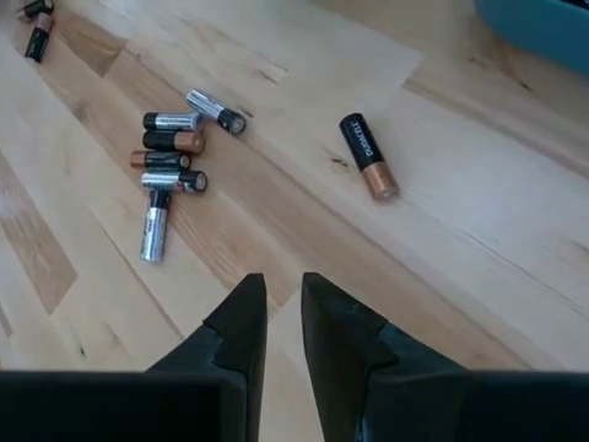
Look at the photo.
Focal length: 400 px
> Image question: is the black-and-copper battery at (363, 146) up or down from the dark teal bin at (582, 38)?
down
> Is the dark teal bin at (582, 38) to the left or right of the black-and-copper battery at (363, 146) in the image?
right
